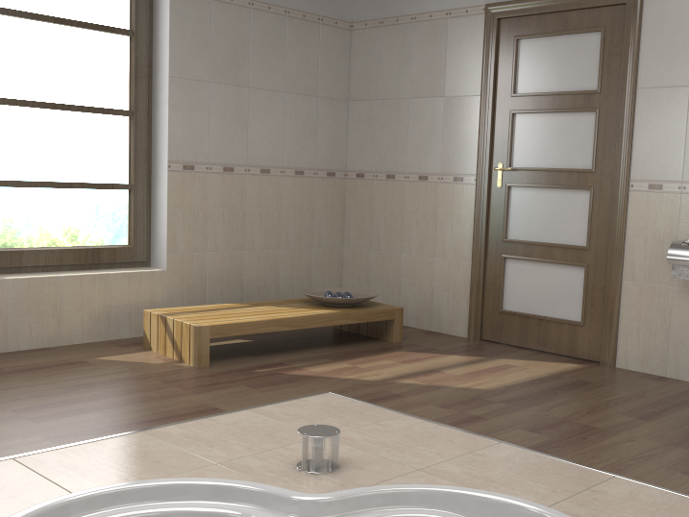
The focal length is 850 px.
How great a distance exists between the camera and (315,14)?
5.99 m

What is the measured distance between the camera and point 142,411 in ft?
11.9

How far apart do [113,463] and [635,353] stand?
300 centimetres

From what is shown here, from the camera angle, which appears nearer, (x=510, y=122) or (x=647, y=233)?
(x=647, y=233)

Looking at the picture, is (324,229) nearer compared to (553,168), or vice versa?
(553,168)

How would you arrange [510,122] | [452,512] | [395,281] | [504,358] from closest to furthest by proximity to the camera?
[452,512], [504,358], [510,122], [395,281]

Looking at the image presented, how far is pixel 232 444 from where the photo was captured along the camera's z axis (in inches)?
126

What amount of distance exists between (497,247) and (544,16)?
1.42 m

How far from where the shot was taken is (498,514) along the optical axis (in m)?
2.68

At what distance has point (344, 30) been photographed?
6.19 metres

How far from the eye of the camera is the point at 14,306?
4.71 m

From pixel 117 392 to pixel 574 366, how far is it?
249cm

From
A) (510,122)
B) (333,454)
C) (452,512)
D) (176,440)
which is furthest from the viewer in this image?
(510,122)

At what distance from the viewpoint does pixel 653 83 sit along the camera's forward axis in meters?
4.58

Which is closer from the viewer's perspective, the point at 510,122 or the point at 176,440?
the point at 176,440

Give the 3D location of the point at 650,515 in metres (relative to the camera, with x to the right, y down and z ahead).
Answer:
(0.96, 0.81, 2.60)

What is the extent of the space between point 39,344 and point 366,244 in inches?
93.7

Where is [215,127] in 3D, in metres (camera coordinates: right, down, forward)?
(-0.82, -0.83, 5.50)

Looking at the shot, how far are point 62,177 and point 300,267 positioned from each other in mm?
1774

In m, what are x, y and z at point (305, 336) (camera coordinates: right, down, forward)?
(-0.25, 0.50, 5.43)

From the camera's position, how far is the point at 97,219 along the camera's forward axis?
5.20 metres

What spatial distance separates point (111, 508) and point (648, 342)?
10.3ft

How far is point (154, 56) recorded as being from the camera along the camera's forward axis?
5.34 meters
